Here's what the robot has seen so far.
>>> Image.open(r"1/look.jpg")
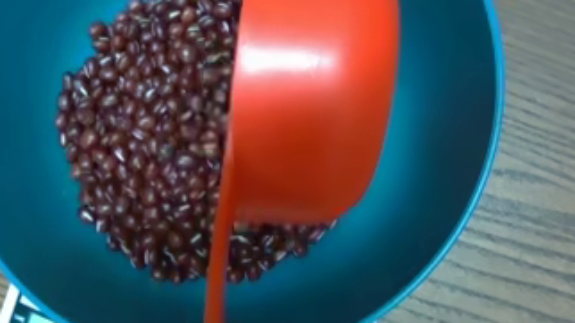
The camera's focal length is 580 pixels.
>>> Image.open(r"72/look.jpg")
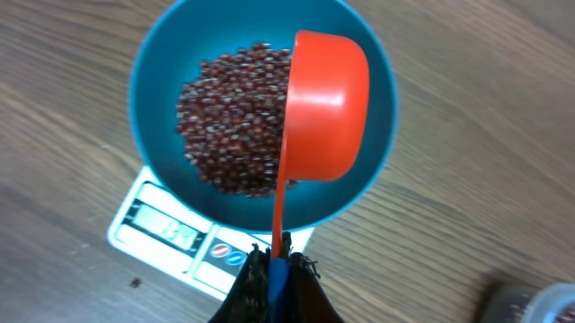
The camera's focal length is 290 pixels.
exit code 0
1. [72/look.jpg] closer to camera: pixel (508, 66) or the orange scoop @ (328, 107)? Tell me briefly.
Going with the orange scoop @ (328, 107).
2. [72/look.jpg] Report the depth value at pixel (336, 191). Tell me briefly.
205 mm.
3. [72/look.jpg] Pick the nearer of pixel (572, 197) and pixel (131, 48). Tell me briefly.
Going with pixel (131, 48).
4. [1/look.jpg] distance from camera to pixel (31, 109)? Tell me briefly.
Depth: 207 mm.
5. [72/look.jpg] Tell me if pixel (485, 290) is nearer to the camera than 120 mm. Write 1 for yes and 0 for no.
0
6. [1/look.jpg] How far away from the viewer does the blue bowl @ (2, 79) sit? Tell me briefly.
Roughly 193 mm from the viewpoint.
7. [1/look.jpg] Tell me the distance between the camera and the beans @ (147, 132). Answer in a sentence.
The beans @ (147, 132) sit about 213 mm away.
